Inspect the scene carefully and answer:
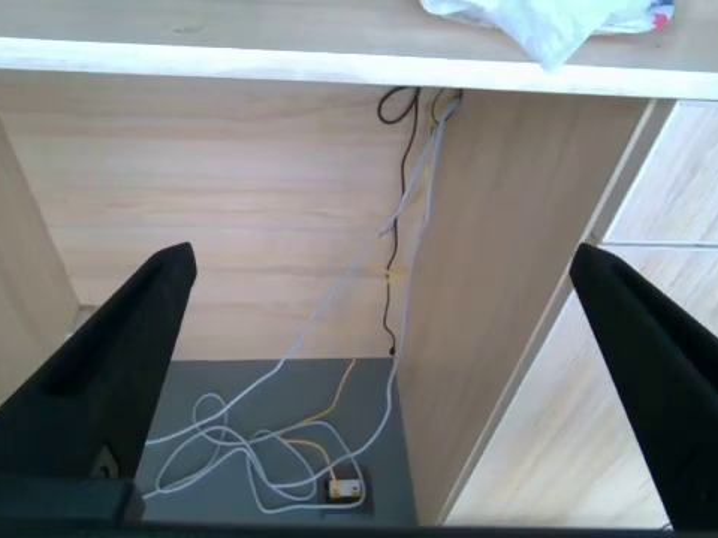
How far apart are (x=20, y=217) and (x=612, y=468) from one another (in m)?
1.058

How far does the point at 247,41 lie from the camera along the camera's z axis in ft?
1.041

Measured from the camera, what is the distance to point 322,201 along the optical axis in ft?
3.164

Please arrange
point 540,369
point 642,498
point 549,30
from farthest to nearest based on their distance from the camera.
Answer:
point 642,498 > point 540,369 > point 549,30

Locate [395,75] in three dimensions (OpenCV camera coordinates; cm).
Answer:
(2.3, -12.4, 32.2)

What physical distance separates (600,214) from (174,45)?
35.8cm

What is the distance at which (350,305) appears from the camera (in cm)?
116.1

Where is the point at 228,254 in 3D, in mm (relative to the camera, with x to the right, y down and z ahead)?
(-271, -29, 1034)

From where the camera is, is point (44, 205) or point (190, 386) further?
point (190, 386)

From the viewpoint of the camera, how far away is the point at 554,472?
0.760 metres

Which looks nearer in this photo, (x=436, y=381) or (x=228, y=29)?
(x=228, y=29)

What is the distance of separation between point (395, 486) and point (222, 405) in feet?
1.428

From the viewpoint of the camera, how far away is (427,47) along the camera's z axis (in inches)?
12.90

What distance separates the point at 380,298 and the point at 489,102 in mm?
571

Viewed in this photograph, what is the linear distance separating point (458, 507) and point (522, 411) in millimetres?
304

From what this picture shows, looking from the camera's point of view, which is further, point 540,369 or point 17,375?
point 17,375

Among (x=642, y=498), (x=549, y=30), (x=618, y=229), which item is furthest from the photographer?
(x=642, y=498)

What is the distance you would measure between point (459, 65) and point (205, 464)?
1.013 meters

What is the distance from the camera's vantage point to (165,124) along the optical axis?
2.751ft

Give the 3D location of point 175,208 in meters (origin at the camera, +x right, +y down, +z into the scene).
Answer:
(-0.348, -0.115, 0.947)

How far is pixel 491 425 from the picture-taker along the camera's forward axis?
2.174 ft

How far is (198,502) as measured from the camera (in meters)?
1.020

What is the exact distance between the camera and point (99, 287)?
3.486 ft
